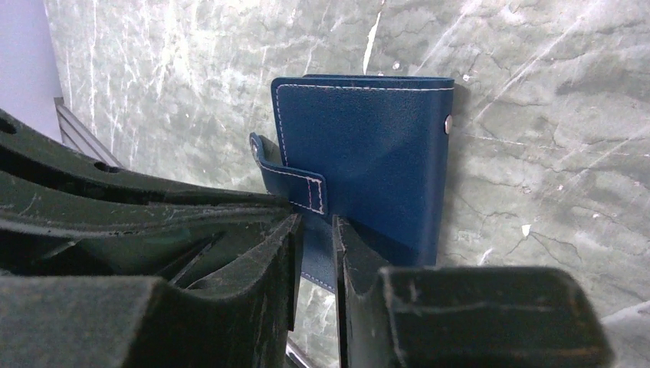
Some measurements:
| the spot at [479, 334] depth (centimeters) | 3.1 |
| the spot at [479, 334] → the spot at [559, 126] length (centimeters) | 9.9 |
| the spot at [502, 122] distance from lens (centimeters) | 11.5 |
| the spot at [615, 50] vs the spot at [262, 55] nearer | spot at [615, 50] |
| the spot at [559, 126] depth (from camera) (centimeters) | 10.4 |
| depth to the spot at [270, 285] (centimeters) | 8.2 |
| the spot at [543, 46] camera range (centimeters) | 10.2 |
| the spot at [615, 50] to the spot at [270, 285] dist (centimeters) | 11.3 |
